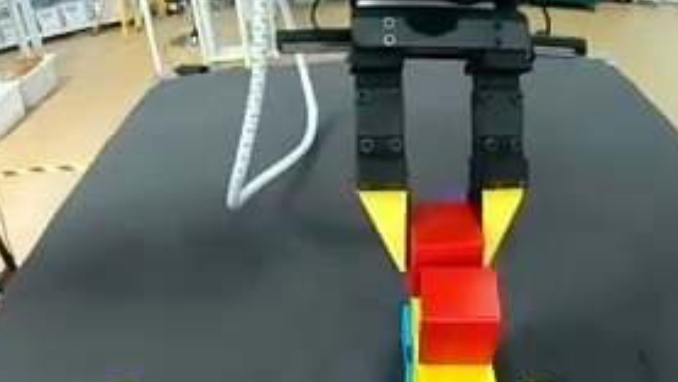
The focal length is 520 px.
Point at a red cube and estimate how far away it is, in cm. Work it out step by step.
Position in the image: (458, 295)
Opposite edges: (460, 268), (460, 363)
Size in pixels = 363 - 268 = 95 px
True size: about 3.8 cm
Distance from the camera = focal length * true size / size in pixels = 520 * 3.8 / 95 = 20.8 cm
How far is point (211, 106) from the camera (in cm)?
63.0
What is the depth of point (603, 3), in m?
3.622
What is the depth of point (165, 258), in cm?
40.6
